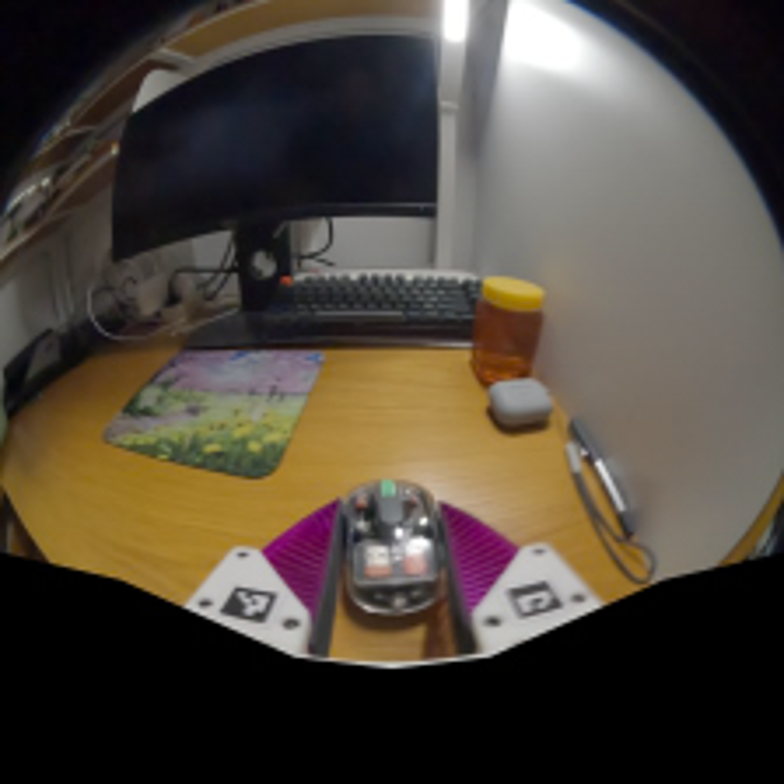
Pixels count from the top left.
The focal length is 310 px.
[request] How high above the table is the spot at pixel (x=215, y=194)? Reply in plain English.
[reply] Its height is 23.8cm.
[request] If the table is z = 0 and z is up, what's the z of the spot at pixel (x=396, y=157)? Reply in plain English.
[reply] It's 26.1cm up.
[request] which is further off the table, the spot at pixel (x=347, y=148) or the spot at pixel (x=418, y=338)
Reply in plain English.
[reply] The spot at pixel (x=347, y=148) is higher.
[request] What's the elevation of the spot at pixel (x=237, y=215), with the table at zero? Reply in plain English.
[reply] It's 19.6cm up.
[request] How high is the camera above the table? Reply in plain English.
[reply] It's 19.4cm up.
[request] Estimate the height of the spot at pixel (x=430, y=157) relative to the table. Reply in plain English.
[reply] Its height is 26.4cm.
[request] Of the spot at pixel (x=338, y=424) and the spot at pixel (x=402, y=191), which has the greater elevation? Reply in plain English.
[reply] The spot at pixel (x=402, y=191) is higher.
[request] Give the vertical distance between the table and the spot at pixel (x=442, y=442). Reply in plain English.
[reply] Its height is 0.0cm.
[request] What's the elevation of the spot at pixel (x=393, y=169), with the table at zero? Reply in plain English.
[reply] Its height is 24.3cm.
